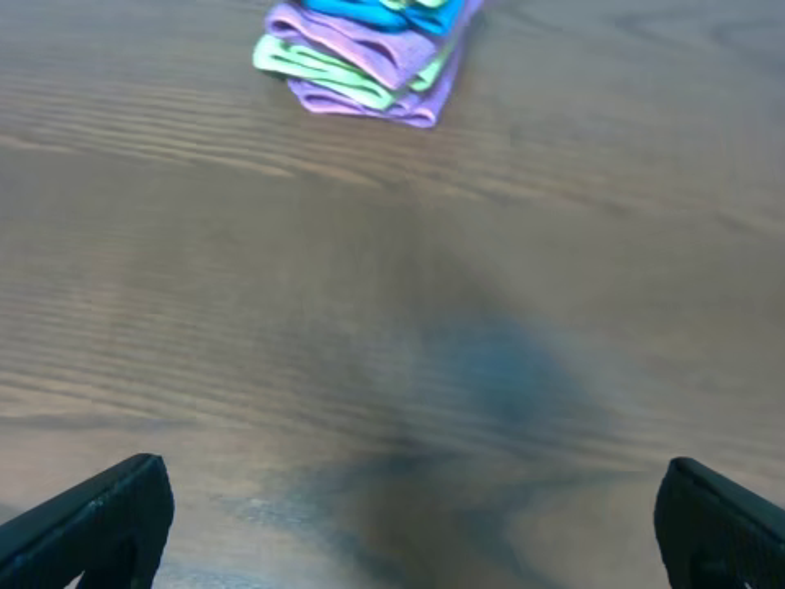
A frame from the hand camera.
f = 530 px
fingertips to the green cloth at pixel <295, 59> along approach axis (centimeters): 35
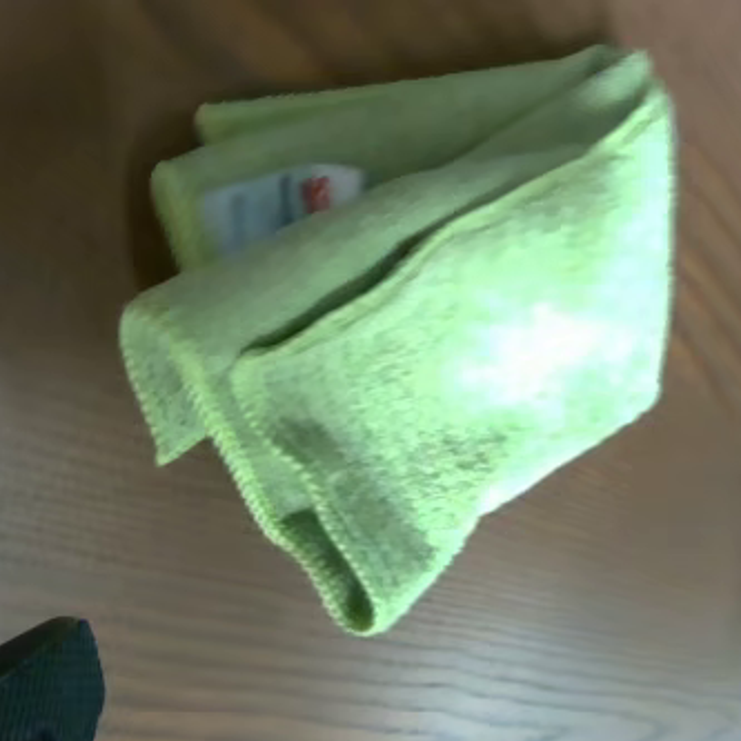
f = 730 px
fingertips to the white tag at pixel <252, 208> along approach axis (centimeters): 9
